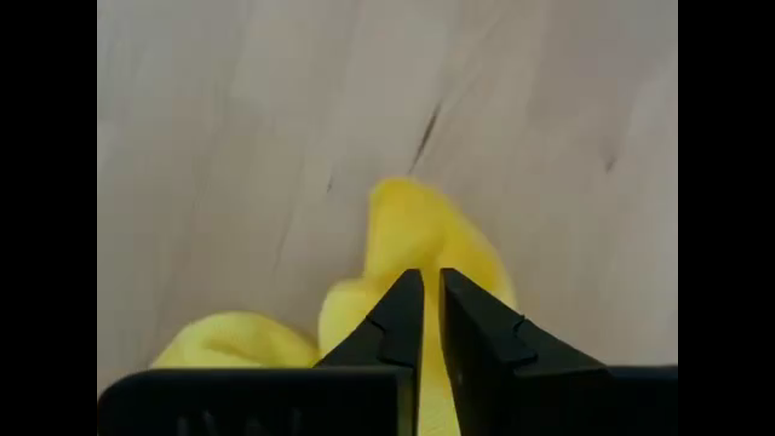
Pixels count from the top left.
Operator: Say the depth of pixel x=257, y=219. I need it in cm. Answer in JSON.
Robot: {"answer_cm": 18.2}
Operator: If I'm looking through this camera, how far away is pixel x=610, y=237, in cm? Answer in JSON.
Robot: {"answer_cm": 18.1}
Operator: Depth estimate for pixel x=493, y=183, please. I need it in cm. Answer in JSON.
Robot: {"answer_cm": 18.2}
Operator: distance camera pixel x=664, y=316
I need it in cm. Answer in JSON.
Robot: {"answer_cm": 18.1}
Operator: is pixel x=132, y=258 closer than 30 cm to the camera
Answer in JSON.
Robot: {"answer": true}
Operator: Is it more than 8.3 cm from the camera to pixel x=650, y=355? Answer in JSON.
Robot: {"answer": true}
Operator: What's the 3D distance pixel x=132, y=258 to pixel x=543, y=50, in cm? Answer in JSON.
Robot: {"answer_cm": 21.5}
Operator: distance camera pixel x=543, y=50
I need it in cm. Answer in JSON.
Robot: {"answer_cm": 18.3}
